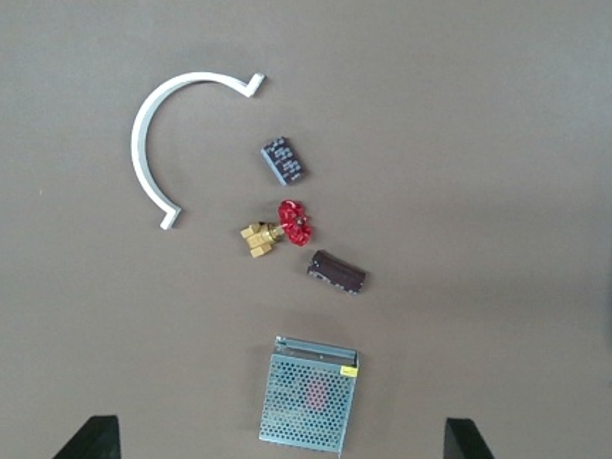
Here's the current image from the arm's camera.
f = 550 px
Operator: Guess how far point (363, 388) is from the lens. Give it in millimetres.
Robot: 657 mm or so.
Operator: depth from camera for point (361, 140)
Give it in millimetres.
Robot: Point (361, 140) sits about 606 mm away.
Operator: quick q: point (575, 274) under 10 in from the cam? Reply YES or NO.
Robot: NO
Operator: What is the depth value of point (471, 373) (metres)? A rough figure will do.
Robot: That's 0.65 m.
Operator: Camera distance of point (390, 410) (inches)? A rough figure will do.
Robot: About 26 in.
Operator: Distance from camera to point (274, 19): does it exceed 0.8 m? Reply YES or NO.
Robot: NO
